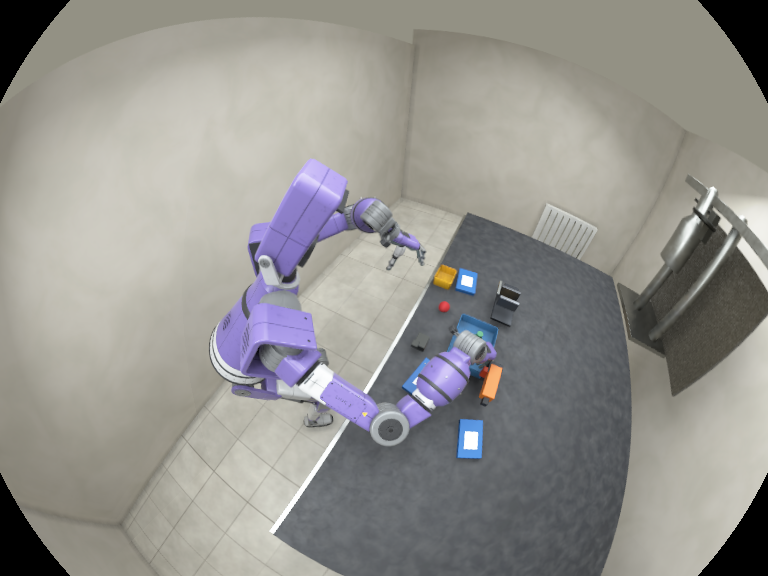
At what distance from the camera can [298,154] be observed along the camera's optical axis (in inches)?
55.33

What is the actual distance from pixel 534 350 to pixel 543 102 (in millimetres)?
2399

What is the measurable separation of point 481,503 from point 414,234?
252.1 cm

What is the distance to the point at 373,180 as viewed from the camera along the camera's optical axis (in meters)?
2.444

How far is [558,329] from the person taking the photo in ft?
3.243

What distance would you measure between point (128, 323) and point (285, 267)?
3.238ft

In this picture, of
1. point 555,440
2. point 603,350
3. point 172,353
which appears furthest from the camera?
point 172,353

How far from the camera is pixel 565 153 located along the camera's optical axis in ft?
6.283

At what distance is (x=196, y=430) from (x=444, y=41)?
3971mm

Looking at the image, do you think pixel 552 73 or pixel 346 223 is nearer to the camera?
pixel 346 223

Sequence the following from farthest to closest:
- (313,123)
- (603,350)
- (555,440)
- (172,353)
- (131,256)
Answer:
(313,123) > (172,353) > (603,350) > (131,256) > (555,440)

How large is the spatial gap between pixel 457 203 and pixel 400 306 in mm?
1697

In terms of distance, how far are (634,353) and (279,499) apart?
9.841 ft

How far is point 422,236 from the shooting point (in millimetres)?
2724

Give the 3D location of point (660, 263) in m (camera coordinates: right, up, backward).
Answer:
(2.617, 0.232, -1.400)

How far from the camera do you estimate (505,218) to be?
2.781 meters

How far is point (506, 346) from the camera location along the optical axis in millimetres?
929

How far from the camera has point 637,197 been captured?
1673mm

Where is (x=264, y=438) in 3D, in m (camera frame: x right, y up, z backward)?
(-0.744, -0.937, -1.289)

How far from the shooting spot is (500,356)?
898 mm

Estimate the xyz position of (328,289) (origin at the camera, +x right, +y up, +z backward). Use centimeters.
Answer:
(-47.1, -1.3, -214.6)

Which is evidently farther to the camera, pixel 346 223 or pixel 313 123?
pixel 313 123
